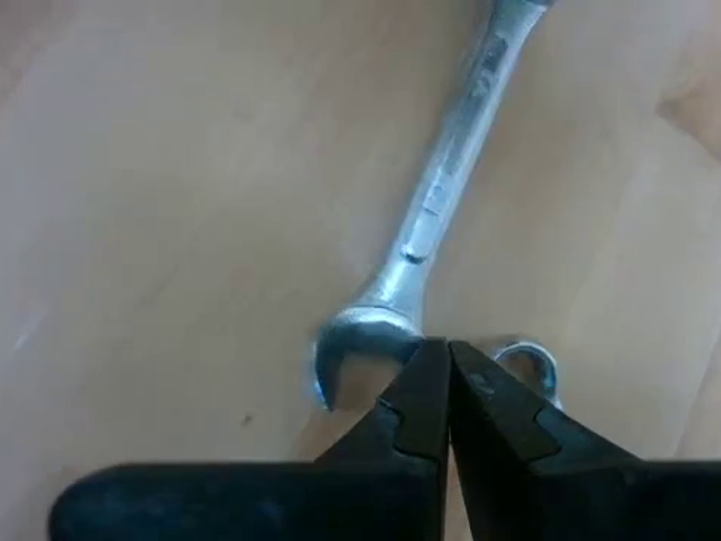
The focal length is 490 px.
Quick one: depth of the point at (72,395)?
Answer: 0.089 meters.
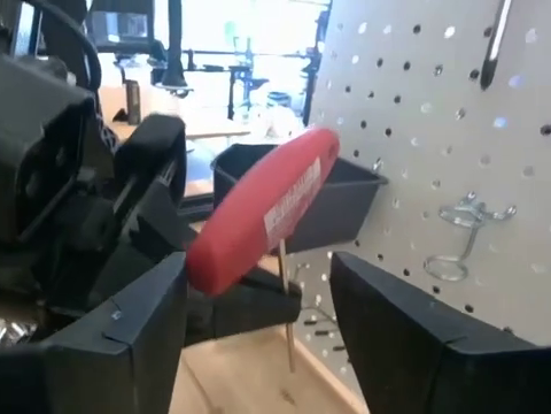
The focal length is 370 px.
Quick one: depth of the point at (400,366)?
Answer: 0.074 meters.
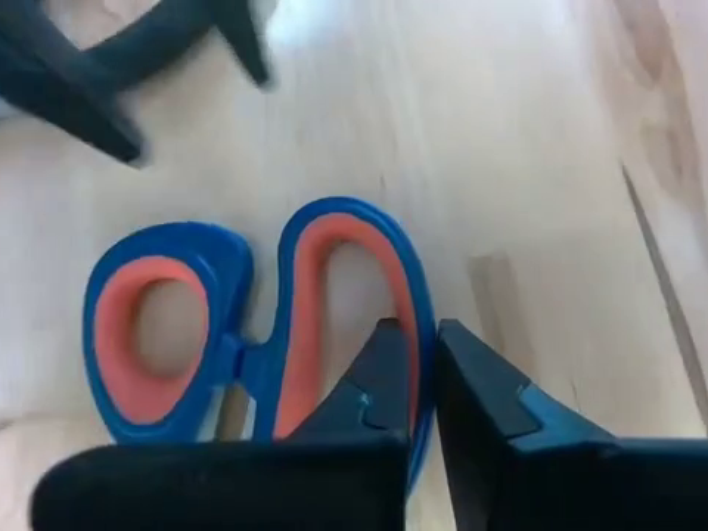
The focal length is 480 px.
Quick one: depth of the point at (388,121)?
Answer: 0.121 meters.
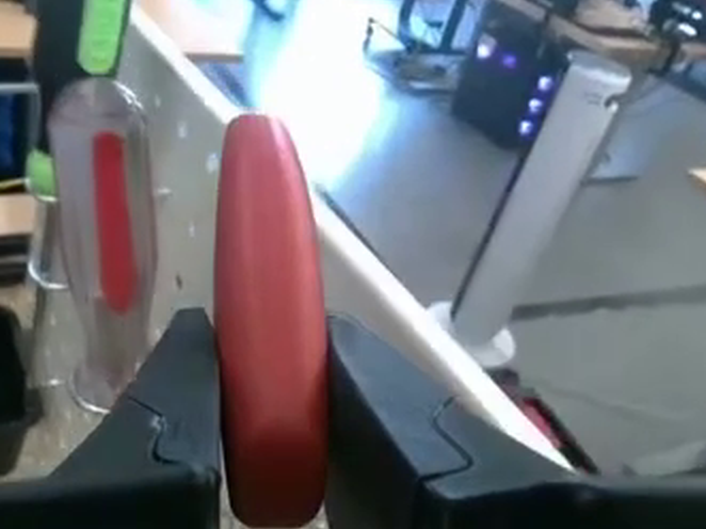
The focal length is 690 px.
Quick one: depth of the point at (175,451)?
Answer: 0.064 meters.
